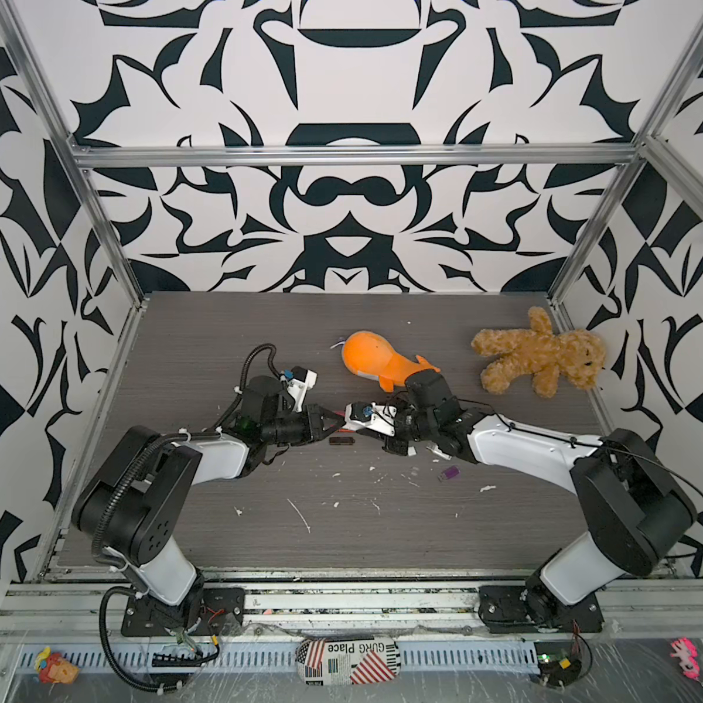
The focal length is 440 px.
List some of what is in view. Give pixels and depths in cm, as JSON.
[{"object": "brown teddy bear", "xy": [576, 357], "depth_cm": 100.0}, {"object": "pink toy figure", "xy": [687, 654], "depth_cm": 71.2}, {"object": "small electronics board", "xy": [555, 659], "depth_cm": 72.7}, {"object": "red yellow toy figure", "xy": [51, 666], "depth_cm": 67.9}]
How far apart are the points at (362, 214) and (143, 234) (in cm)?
54.8
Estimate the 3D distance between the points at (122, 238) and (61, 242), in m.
0.200
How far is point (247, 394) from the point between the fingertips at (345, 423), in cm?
23.6
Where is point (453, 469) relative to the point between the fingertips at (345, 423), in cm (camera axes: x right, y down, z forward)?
22.4, 10.2, 3.8
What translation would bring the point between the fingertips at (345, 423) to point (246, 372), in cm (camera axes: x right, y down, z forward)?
-16.9, -11.0, -14.9
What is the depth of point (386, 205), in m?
1.057
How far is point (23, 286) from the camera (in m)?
0.821
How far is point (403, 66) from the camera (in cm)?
82.2
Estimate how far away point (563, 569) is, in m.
0.607
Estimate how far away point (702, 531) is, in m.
0.799
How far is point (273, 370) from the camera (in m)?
0.848
